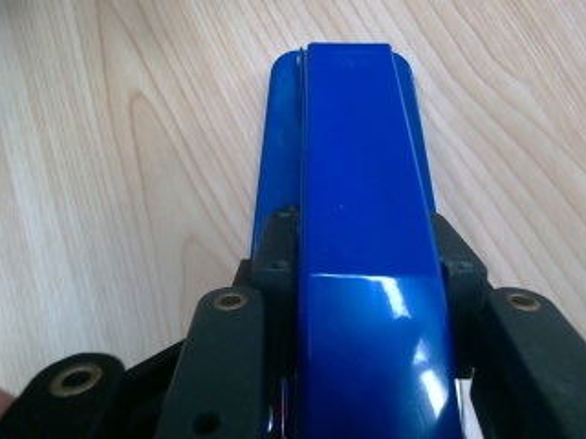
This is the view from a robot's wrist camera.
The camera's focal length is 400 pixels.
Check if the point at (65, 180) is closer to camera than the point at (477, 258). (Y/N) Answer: N.
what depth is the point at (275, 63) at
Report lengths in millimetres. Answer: 145 millimeters.
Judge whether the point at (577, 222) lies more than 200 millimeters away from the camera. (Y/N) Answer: N.
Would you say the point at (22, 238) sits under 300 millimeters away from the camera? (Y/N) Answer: Y.
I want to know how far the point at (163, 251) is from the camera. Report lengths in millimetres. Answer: 126 millimeters.
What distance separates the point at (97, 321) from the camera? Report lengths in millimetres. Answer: 120 millimeters.
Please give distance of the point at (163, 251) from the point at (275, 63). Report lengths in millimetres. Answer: 77 millimeters.
